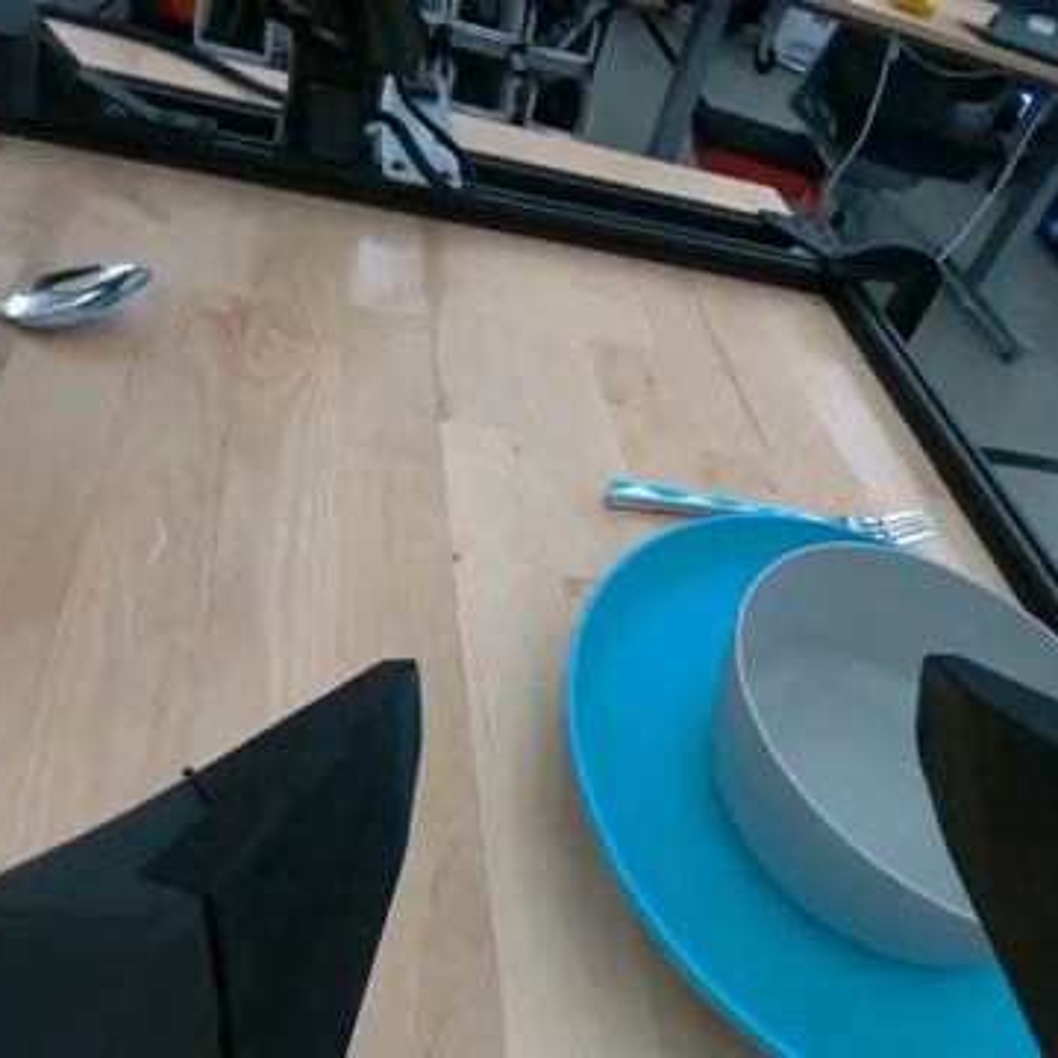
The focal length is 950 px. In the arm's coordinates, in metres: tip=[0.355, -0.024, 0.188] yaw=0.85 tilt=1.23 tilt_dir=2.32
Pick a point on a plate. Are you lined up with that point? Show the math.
Plate: at (809, 994)
Where the gripper would land if lowered vertically: below the picture
Gap right in the picture: about 0.116 m
Gap up in the picture: about 0.056 m
Picture right, in the arm's axes = (cos(yaw), sin(yaw)) = (cos(0.85), sin(0.85)) = (0.660, 0.751)
Picture up, in the arm's axes = (-sin(yaw), cos(yaw)) = (-0.751, 0.660)
Move = gap right * picture right + gap up * picture up = 0.116 * (0.660, 0.751) + 0.056 * (-0.751, 0.660) = (0.035, 0.124) m
New position = tip + move = (0.355, -0.024) + (0.035, 0.124) = (0.390, 0.100) m
Distance to move = sqrt(0.035^2 + 0.124^2) = 0.129 m
Lined up (within 0.02 m)? 0.129 >= 0.02, so no
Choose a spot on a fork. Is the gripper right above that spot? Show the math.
Fork: at (639, 489)
Where the gripper would land if lowered vertically: below the picture
Gap right in the picture: about 0.072 m
Gap up in the picture: about 0.286 m
Picture right, in the arm's axes = (cos(yaw), sin(yaw)) = (cos(0.85), sin(0.85)) = (0.660, 0.751)
Picture up, in the arm's axes = (-sin(yaw), cos(yaw)) = (-0.751, 0.660)
Move = gap right * picture right + gap up * picture up = 0.072 * (0.660, 0.751) + 0.286 * (-0.751, 0.660) = (-0.167, 0.243) m
New position = tip + move = (0.355, -0.024) + (-0.167, 0.243) = (0.188, 0.219) m
Distance to move = sqrt((-0.167)^2 + 0.243^2) = 0.295 m
Lined up (within 0.02 m)? 0.295 >= 0.02, so no
